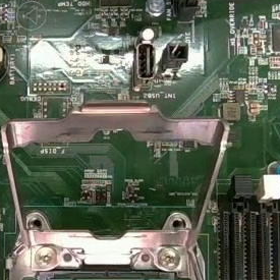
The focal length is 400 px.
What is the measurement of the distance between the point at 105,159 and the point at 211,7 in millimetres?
75

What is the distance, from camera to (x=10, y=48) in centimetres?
16.2

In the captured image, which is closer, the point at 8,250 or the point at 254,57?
the point at 8,250

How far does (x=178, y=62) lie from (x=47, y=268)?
94mm

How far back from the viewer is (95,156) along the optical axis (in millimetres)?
160

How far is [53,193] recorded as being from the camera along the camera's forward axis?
156mm

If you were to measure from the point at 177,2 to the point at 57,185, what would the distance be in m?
0.087

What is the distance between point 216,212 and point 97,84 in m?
0.069

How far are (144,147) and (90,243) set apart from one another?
0.044m

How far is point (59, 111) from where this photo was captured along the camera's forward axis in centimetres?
16.1

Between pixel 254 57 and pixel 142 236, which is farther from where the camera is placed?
pixel 254 57

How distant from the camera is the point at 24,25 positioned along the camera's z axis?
16.4 cm

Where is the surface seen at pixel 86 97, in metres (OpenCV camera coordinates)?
(-0.022, -0.017, 0.163)

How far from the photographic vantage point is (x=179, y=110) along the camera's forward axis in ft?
0.548

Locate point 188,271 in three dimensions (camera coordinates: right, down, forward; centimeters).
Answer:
(1.8, 5.1, 15.6)

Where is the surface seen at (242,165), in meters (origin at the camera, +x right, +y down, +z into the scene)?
(0.040, 0.010, 0.167)

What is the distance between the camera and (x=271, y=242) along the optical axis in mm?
160

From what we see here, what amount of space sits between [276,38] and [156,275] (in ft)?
0.347

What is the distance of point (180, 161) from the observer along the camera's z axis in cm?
16.4

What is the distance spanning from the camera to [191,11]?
0.164m
